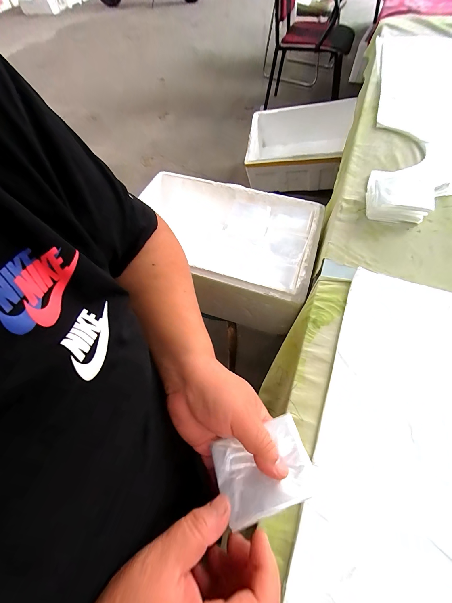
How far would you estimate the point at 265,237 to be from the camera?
541 mm

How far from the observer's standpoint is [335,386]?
0.298m

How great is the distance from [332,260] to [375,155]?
12.42 inches

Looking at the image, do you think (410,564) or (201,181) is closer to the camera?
(410,564)

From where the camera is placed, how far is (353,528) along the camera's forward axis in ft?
0.768

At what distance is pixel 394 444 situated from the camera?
0.873ft

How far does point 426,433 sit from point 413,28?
3.341 feet

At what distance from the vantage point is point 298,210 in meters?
0.560

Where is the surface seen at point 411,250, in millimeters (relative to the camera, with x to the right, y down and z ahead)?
(287, -79, 390)

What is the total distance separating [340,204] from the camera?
46.6 centimetres

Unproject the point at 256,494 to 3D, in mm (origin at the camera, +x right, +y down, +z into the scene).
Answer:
(26, 163, 213)

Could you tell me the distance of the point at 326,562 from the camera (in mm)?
222

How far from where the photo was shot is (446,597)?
0.209 meters

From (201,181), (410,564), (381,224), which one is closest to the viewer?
(410,564)

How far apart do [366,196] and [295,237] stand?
14.0 centimetres

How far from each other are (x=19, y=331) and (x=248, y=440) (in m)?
0.184

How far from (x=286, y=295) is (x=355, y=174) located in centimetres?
31.4

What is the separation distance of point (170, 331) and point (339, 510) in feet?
0.781

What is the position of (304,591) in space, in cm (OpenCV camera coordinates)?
(6.7, 24.6, 21.4)

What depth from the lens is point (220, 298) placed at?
508 millimetres

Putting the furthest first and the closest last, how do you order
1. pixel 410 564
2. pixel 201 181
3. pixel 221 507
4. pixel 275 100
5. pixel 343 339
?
1. pixel 275 100
2. pixel 201 181
3. pixel 343 339
4. pixel 410 564
5. pixel 221 507

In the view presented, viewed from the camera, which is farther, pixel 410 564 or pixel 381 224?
pixel 381 224

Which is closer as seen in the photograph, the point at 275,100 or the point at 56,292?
the point at 56,292
